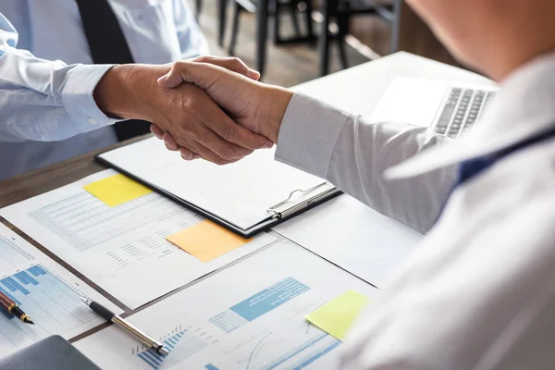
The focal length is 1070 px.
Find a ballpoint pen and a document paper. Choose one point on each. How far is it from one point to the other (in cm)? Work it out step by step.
Ballpoint pen: at (126, 326), depth ≈ 126.9 cm
Document paper: at (214, 180), depth ≈ 157.5 cm
Difference across the image ≈ 19.3 cm
Depth difference = 157.5 - 126.9 = 30.6 cm
Distance = √(difference across the image² + depth difference²) = √(19.3² + 30.6²) = 36.2 cm
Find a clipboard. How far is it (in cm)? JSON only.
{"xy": [223, 219], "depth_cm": 146.5}
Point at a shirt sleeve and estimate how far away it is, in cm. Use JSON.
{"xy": [364, 160], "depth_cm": 143.8}
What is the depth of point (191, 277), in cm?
135.8
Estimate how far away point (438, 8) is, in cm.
101.3
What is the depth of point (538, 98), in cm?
93.6
